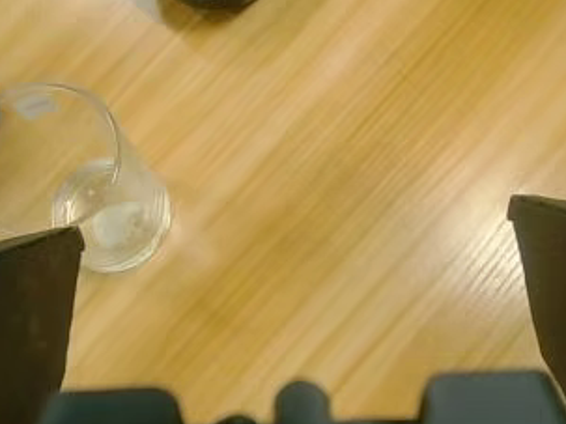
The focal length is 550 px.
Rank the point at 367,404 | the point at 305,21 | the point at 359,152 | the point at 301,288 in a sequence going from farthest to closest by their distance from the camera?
the point at 305,21
the point at 359,152
the point at 301,288
the point at 367,404

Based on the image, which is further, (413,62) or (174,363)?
(413,62)

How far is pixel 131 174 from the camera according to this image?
25.7 cm

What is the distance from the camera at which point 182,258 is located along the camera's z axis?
30.9cm

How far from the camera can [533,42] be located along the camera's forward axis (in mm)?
328

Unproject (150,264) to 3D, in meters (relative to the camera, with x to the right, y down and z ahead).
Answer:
(-0.074, 0.029, 0.310)

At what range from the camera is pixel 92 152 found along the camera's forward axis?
317 mm

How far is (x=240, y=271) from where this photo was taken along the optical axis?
0.30 metres

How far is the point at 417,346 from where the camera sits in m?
0.28

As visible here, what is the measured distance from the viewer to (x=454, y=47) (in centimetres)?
33.2

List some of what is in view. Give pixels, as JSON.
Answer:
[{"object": "glass", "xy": [62, 176]}]

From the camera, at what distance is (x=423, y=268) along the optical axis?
29.3 cm

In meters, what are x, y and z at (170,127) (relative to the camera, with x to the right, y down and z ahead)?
(-0.066, -0.049, 0.335)

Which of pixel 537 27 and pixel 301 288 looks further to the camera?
pixel 537 27

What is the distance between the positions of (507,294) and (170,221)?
0.19 meters

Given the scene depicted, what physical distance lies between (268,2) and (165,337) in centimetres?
21.0

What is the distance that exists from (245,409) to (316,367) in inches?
1.70

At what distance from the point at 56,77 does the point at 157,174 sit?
9.3 centimetres
